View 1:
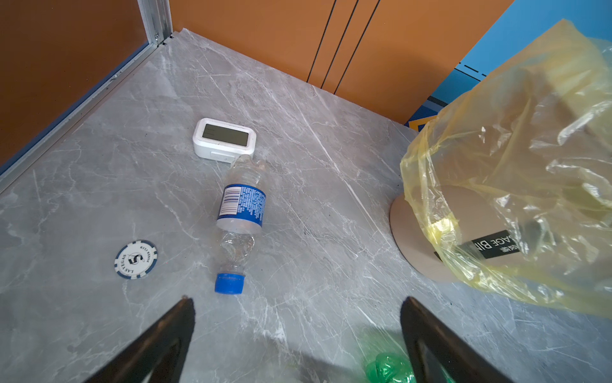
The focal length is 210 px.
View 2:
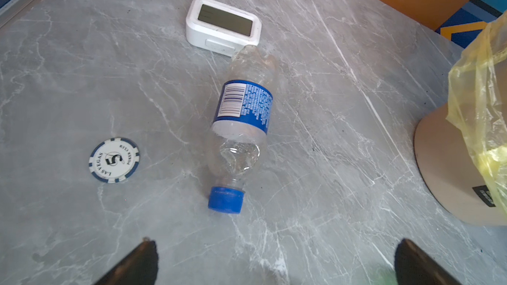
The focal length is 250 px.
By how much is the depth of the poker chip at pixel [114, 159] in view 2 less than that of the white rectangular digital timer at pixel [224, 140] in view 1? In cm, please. 9.2cm
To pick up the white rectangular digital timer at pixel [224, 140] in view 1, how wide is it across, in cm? 5.9cm
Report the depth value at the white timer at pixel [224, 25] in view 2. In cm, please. 30.3cm
